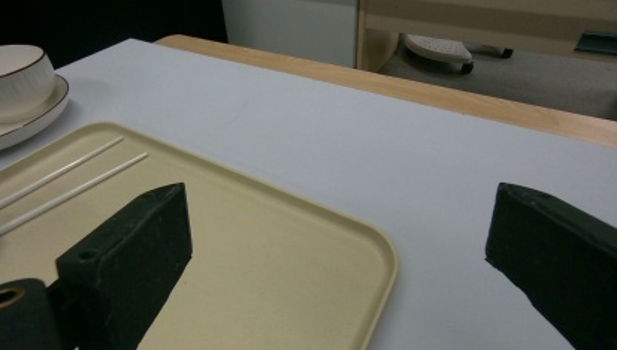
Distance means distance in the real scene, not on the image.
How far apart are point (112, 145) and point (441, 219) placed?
13.49 inches

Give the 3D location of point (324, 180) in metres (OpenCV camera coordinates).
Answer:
(0.015, 0.005, 0.305)

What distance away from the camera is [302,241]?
0.253 metres

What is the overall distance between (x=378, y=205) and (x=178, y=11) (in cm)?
140.0

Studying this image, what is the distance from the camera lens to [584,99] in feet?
4.568

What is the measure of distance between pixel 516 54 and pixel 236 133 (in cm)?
193.3

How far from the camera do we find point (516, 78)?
5.103ft

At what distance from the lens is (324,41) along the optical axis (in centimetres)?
146.6

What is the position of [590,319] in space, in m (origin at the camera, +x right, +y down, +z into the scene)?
(0.060, 0.031, 0.069)

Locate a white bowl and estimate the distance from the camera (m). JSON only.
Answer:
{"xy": [17, 72], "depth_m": 0.346}

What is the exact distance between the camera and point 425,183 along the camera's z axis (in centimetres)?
29.6

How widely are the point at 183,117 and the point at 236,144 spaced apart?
9.6 cm

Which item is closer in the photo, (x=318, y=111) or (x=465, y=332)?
(x=465, y=332)

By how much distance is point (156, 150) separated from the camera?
13.49 inches

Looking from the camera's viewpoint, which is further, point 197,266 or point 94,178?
point 94,178

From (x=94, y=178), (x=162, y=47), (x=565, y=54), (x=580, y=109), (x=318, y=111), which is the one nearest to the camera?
(x=94, y=178)

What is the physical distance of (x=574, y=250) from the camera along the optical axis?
0.071 metres

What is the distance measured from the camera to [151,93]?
17.50 inches
